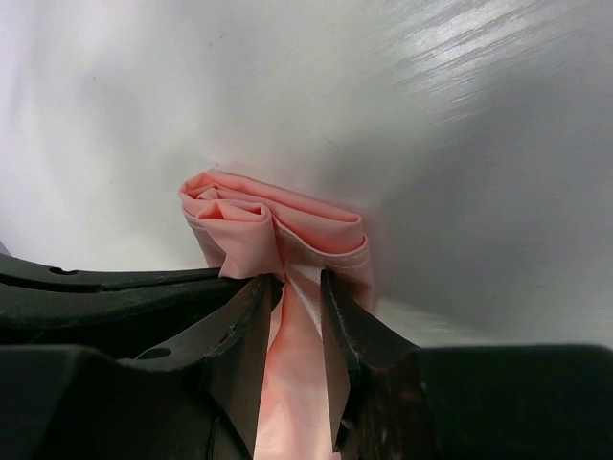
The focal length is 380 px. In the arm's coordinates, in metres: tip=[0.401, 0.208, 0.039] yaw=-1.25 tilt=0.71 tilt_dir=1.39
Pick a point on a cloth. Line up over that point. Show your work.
Cloth: pixel (254, 227)
Going straight down, the gripper lands at: (302, 276)
Offset right in the image ≈ -0.011 m
Offset up in the image ≈ 0.024 m
Image right, in the arm's axes = (cos(yaw), sin(yaw)) = (cos(-1.25), sin(-1.25)) = (0.315, -0.949)
Image up, in the arm's axes = (-sin(yaw), cos(yaw)) = (0.949, 0.315)
Move = offset right × image right + offset up × image up = -0.011 × (0.315, -0.949) + 0.024 × (0.949, 0.315) = (0.019, 0.018) m
Target = tip + move = (0.401, 0.208) + (0.019, 0.018) = (0.420, 0.226) m
Length of the move = √(0.019² + 0.018²) = 0.026 m
Lined up already (within 0.02 m)? 0.026 ≥ 0.02, so no
